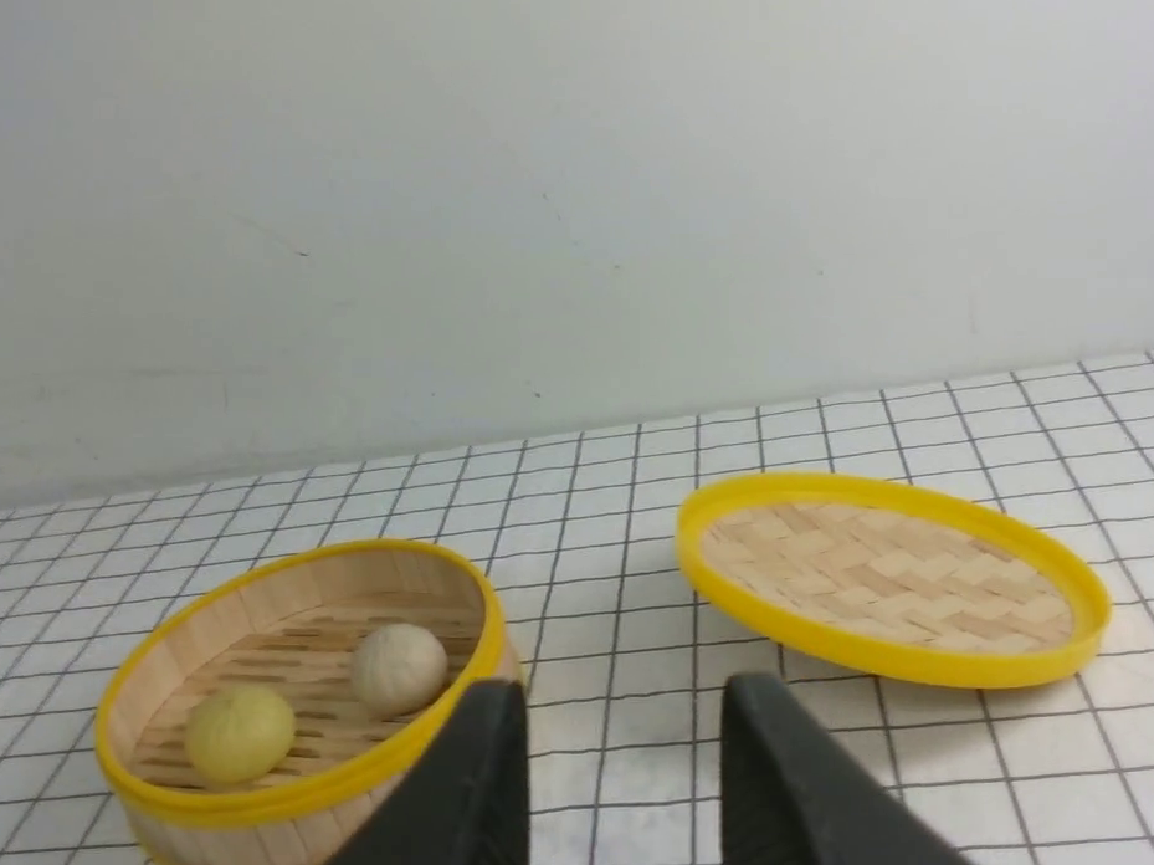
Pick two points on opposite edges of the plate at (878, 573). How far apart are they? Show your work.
Real size ≈ 21.7 cm
Opposite edges: (679, 531), (1105, 628)
Size in pixels = sqrt((1105 - 679)^2 + (628 - 531)^2) = 437 px
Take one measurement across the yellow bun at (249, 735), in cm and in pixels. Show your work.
Real size ≈ 5.5 cm
Opposite edges: (185, 735), (295, 735)
Size in pixels = 295 - 185 = 110 px
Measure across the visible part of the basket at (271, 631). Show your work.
Real size ≈ 22.6 cm
Opposite edges: (139, 840), (445, 550)
Size in pixels = sqrt((445 - 139)^2 + (840 - 550)^2) = 422 px
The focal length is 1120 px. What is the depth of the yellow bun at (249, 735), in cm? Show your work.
Distance from the camera = focal length * real size / size in pixels = 1120 * 5.5 / 110 = 56.0 cm
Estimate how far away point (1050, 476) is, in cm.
71.8
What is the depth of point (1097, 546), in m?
0.645
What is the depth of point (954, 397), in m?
0.836
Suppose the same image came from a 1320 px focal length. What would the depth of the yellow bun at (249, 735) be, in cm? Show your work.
Distance from the camera = focal length * real size / size in pixels = 1320 * 5.5 / 110 = 66.0 cm
